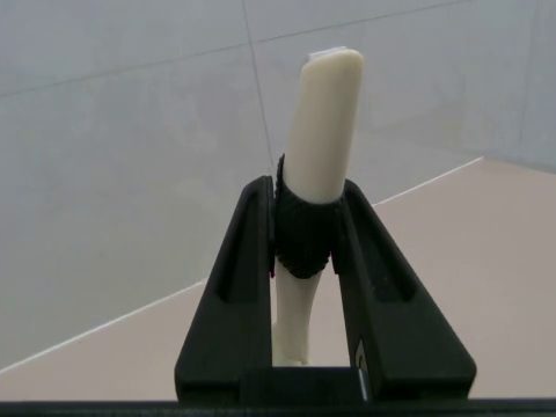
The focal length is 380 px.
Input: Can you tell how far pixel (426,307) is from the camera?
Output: ~74 mm
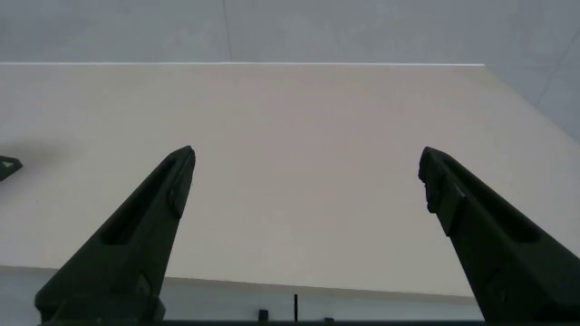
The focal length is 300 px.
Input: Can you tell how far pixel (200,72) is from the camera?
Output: ~624 mm
